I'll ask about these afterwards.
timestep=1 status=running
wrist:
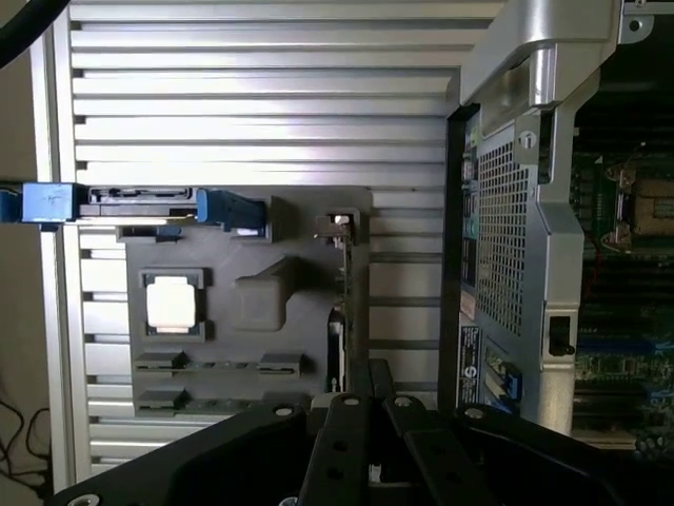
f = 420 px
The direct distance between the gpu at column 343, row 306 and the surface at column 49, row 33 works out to 35.6 centimeters.
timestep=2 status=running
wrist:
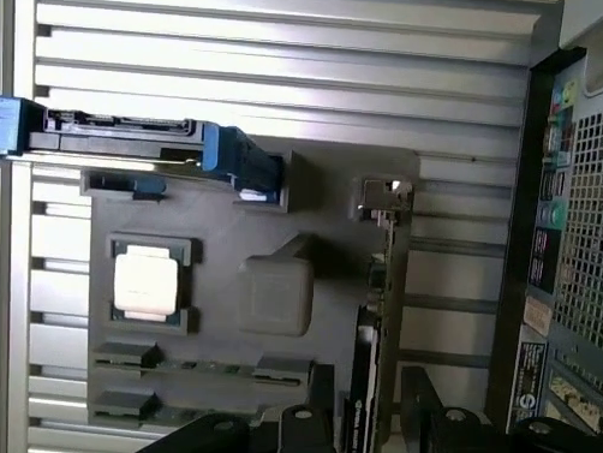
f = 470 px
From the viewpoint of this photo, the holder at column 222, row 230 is 32.5 centimeters away.
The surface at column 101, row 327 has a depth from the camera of 33.6 centimeters.
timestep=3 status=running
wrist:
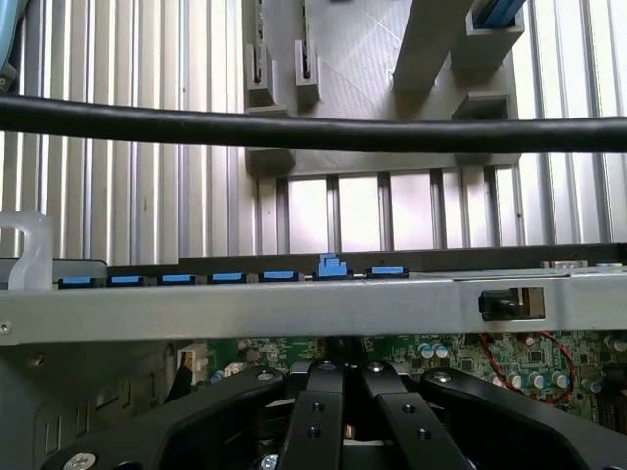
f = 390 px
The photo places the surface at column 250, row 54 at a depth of 28.3 centimeters.
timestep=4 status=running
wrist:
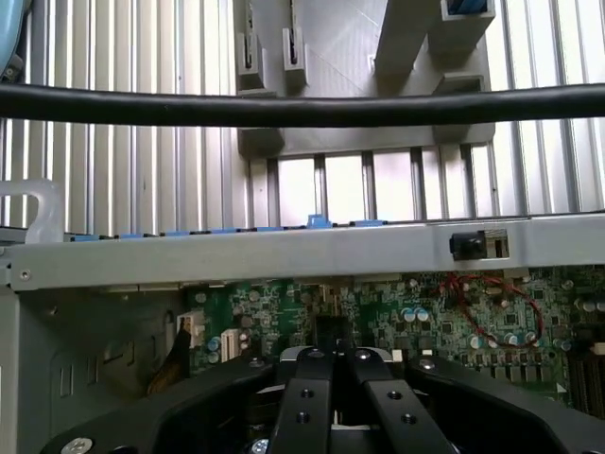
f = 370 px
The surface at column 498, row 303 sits 26.8 centimeters from the camera.
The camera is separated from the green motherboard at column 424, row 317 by 26.3 centimeters.
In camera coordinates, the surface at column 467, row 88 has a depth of 27.1 centimeters.
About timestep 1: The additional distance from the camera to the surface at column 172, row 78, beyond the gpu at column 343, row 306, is 7.6 centimeters.
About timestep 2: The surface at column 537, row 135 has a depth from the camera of 28.9 centimeters.
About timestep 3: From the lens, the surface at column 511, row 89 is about 28.9 centimeters away.
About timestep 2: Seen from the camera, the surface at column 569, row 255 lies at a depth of 24.2 centimeters.
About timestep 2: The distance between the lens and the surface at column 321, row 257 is 32.0 centimeters.
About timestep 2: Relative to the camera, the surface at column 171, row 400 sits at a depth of 33.5 centimeters.
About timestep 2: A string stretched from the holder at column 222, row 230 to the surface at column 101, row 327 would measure 11.1 centimeters.
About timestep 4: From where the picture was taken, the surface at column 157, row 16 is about 32.8 centimeters away.
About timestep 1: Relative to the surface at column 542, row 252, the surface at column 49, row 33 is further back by 16.3 centimeters.
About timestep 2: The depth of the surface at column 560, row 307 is 24.9 centimeters.
